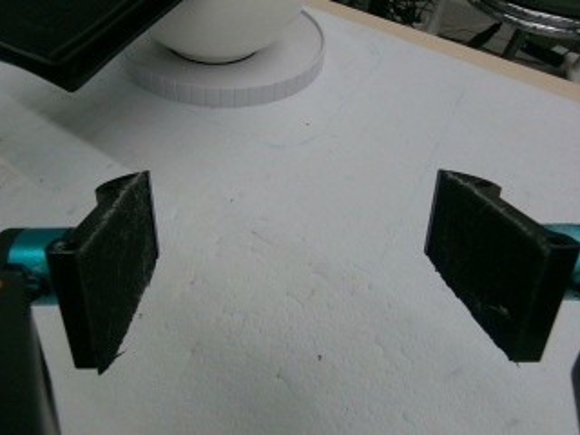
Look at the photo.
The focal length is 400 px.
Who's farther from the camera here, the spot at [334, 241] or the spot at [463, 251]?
the spot at [334, 241]

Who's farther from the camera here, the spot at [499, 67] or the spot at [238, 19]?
the spot at [499, 67]

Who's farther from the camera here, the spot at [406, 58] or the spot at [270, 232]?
the spot at [406, 58]

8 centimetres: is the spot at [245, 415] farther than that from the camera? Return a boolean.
true

